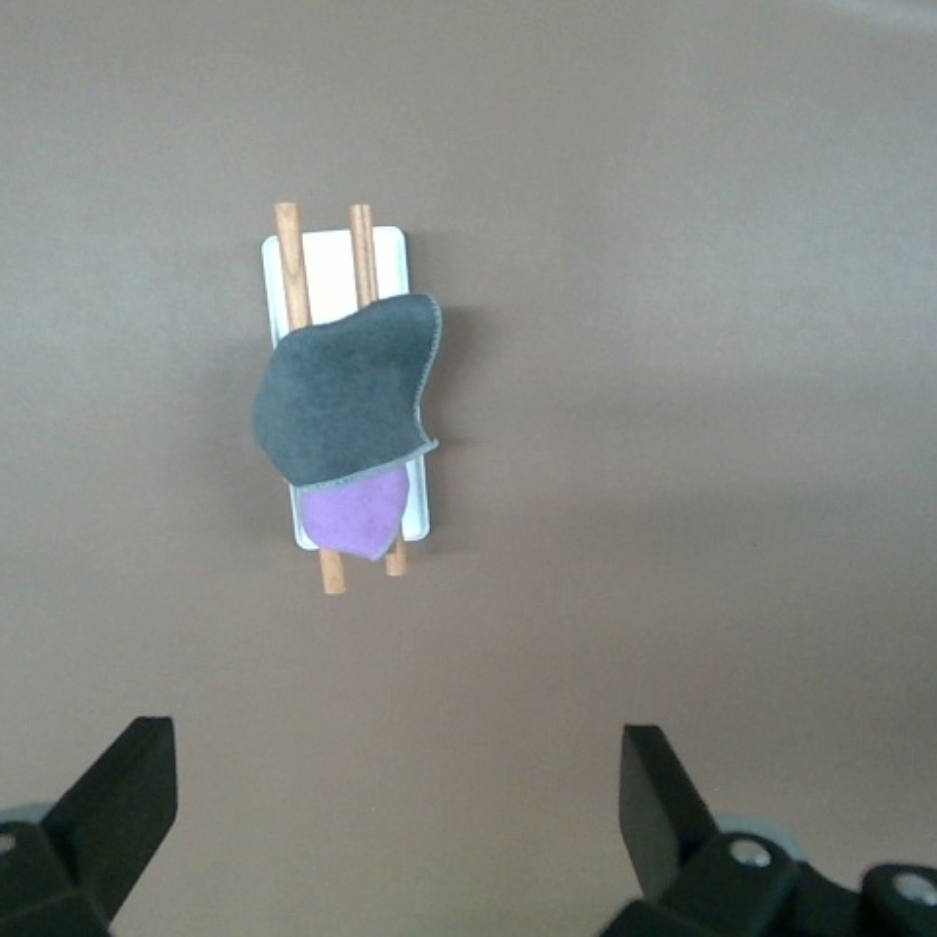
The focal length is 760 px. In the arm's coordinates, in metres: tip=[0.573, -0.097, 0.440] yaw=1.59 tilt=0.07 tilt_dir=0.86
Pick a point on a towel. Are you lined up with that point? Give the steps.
Towel: pixel (346, 399)
Going straight down, the gripper lands at: (404, 503)
Error right in the image ≈ -0.034 m
Error up in the image ≈ 0.070 m
Image right, in the arm's axes = (cos(yaw), sin(yaw)) = (cos(1.59), sin(1.59)) = (-0.019, 1.000)
Image up, in the arm's axes = (-sin(yaw), cos(yaw)) = (-1.000, -0.019)
Move = error right × image right + error up × image up = -0.034 × (-0.019, 1.000) + 0.070 × (-1.000, -0.019) = (-0.069, -0.035) m
Goal = tip + move = (0.573, -0.097) + (-0.069, -0.035) = (0.504, -0.132) m
Length of the move = √((-0.069)² + (-0.035)²) = 0.077 m
Lined up (within 0.02 m)? 0.077 ≥ 0.02, so no
